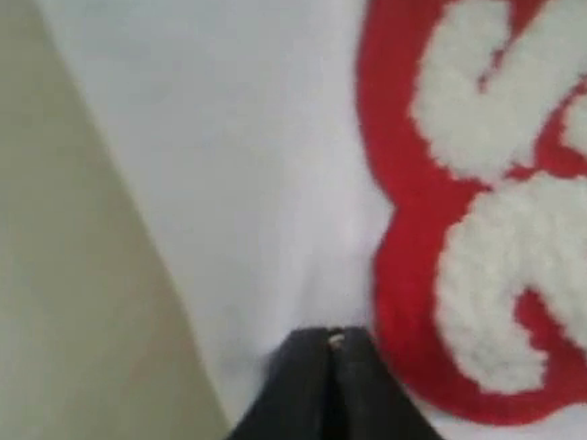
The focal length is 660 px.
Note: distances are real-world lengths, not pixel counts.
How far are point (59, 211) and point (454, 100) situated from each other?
0.264ft

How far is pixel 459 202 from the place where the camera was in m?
0.13

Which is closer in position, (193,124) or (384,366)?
(384,366)

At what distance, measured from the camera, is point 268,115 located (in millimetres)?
128

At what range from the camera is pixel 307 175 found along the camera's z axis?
0.423 feet

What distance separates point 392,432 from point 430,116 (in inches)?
2.58

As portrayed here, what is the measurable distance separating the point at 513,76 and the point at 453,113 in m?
0.01

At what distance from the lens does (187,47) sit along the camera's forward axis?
128 mm

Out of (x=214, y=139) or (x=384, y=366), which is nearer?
(x=384, y=366)

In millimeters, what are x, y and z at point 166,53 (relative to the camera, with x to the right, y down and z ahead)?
(-24, -32, 129)

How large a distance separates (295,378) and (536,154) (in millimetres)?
65

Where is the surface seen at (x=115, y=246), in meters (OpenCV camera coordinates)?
(-0.036, 0.005, 0.136)

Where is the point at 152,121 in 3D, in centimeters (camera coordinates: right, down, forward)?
(-2.7, -1.9, 13.1)

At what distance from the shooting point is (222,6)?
0.13 m

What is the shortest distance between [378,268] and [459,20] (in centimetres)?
5.0

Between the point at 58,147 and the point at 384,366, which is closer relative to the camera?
the point at 384,366

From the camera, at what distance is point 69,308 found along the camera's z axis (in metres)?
0.14

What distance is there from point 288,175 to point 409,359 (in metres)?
0.04

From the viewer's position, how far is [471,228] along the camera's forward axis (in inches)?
4.97

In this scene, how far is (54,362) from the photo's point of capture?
13.7 centimetres

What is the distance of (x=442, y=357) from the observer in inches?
4.99
